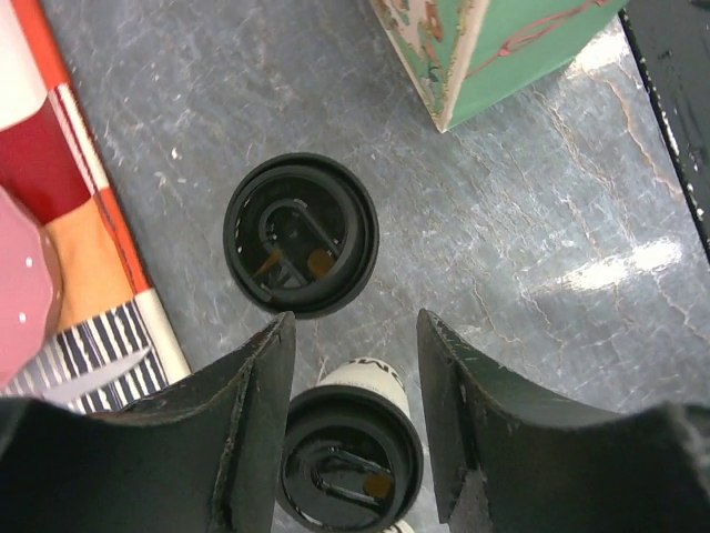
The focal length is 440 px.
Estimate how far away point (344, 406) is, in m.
0.232
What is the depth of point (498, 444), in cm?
6.2
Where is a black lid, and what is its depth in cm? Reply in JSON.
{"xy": [302, 232], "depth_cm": 22.7}
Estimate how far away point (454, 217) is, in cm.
33.3
